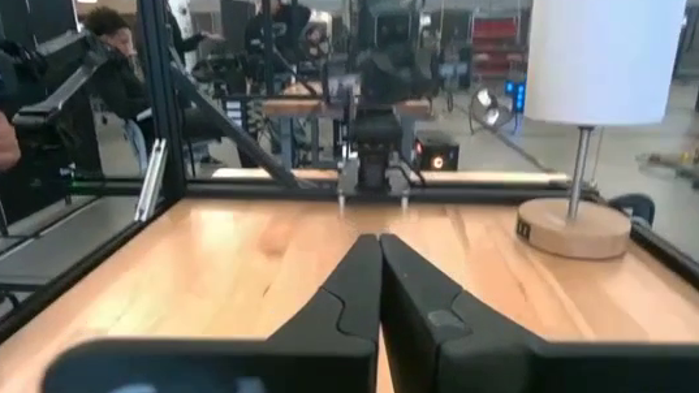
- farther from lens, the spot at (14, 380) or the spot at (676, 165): spot at (676, 165)
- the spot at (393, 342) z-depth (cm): 8.7
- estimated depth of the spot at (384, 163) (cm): 73.0
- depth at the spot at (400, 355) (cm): 8.2
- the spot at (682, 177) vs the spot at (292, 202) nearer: spot at (292, 202)
